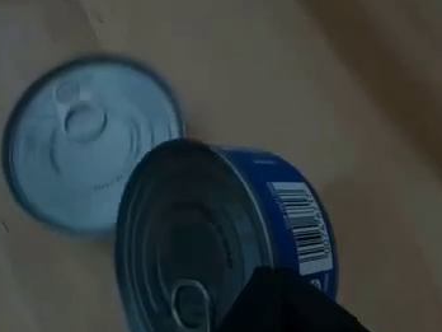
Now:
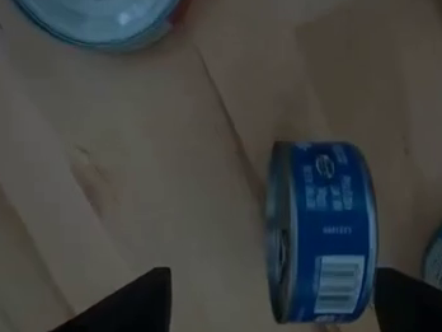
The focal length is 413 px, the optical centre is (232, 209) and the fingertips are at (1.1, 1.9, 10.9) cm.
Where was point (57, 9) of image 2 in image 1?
[57, 202]
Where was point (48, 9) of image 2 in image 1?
[49, 203]
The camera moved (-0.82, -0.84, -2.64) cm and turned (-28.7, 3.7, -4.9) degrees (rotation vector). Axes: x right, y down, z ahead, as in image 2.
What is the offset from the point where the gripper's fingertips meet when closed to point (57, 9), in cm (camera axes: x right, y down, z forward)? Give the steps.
Match in image 1: (57, 202)
Lens distortion: small
Corrected for the turn = (57, 202) rotated by (28.7, -3.7, 4.9) degrees = (3, -51)
Shift in y = -51 - 9 = -60 px
Pixels from centre = -51 - 209 = -260 px
Depth = (focal length * move down - pixels from centre * move ahead) / shift = (413 * (-0.84) - (-260) * (-2.64)) / (-60) = (-346.92 - 686.4) / (-60) = -1033.32 / (-60) = 17.2 cm
Right of the camera = (x - centre x) * depth / focal length = (57 - 232) * 17.2 / 413 = -7.3 cm
Down from the camera = (y - centre y) * depth / focal length = (9 - 209) * 17.2 / 413 = -8.3 cm
From the fingertips = (right, down, depth) - fingertips = (-7.3, -8.3, 17.2) - (1.1, 1.9, 10.9) = (-8.4, -10.2, 6.3) cm
Between the fingers? no
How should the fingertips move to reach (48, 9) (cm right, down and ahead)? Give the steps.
Match in image 1: (49, 203)
Lens distortion: small
Corrected for the turn = (49, 203) rotated by (28.7, -3.7, 4.9) degrees = (-6, -51)
Shift in y = -51 - 9 = -60 px
Pixels from centre = -51 - 209 = -260 px
Depth = (focal length * move down - pixels from centre * move ahead) / shift = (413 * (-0.84) - (-260) * (-2.64)) / (-60) = (-346.92 - 686.4) / (-60) = -1033.32 / (-60) = 17.2 cm
Right of the camera = (x - centre x) * depth / focal length = (48 - 232) * 17.2 / 413 = -7.7 cm
Down from the camera = (y - centre y) * depth / focal length = (9 - 209) * 17.2 / 413 = -8.3 cm
From the fingertips = (right, down, depth) - fingertips = (-7.7, -8.3, 17.2) - (1.1, 1.9, 10.9) = (-8.8, -10.2, 6.3) cm
Between the fingers? no
